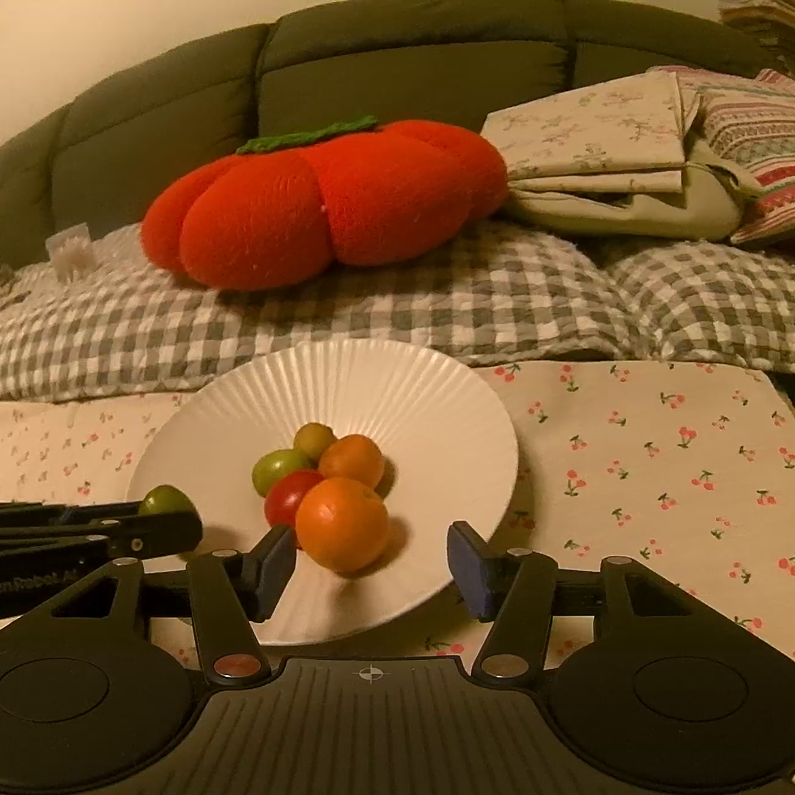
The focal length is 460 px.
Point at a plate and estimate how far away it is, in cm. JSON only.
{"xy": [441, 426], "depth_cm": 26.0}
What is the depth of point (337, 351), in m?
0.314
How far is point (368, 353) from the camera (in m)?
0.305
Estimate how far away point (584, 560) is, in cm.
20.4
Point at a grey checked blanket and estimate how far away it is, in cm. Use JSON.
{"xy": [502, 293], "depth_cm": 33.9}
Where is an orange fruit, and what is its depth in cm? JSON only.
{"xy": [342, 520], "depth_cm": 18.7}
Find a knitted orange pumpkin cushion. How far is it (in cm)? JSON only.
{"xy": [261, 219], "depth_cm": 30.7}
